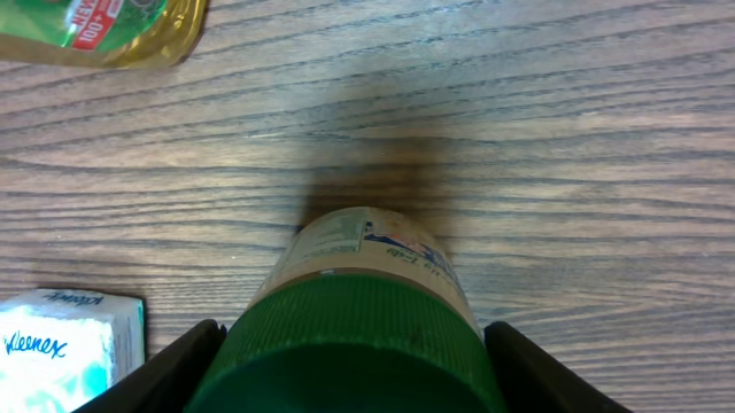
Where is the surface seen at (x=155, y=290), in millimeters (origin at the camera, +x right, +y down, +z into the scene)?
(-90, 37, 159)

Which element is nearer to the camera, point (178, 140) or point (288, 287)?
point (288, 287)

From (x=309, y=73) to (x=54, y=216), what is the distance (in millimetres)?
125

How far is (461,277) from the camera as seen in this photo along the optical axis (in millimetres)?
145

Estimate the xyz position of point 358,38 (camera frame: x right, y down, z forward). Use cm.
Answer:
(-0.2, -5.7, 12.8)

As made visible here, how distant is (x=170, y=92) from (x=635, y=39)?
0.16m

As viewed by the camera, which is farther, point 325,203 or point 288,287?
point 325,203

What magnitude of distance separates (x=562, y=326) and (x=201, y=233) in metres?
0.15

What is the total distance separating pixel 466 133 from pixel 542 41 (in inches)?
1.50

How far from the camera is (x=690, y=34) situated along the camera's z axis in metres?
0.12

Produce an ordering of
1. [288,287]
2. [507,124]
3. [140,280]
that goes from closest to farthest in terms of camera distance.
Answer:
[288,287] → [507,124] → [140,280]

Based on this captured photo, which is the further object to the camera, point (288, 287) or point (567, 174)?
point (567, 174)

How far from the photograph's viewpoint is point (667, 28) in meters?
0.12

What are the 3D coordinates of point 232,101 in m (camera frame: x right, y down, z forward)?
(-0.049, -0.038, 0.137)

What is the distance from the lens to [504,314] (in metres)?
0.15

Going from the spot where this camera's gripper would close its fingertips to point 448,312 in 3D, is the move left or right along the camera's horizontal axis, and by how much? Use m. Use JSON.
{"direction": "right", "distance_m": 0.018}

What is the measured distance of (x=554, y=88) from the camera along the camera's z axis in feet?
0.41

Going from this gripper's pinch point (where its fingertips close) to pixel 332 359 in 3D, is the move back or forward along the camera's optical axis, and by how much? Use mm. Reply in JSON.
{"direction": "back", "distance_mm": 34}

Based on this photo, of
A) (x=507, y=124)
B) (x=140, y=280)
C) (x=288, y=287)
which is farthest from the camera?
(x=140, y=280)

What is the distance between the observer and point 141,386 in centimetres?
6.1

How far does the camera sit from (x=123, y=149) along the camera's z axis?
5.74 inches

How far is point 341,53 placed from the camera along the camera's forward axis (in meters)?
0.13

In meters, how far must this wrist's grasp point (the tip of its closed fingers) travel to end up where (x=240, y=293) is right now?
0.08

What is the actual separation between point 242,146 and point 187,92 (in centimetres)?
2.8

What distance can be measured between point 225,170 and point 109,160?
0.159ft

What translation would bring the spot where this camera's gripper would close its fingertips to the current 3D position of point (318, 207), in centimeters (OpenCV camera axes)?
(-1.7, -3.4, 4.9)

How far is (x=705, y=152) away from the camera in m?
0.13
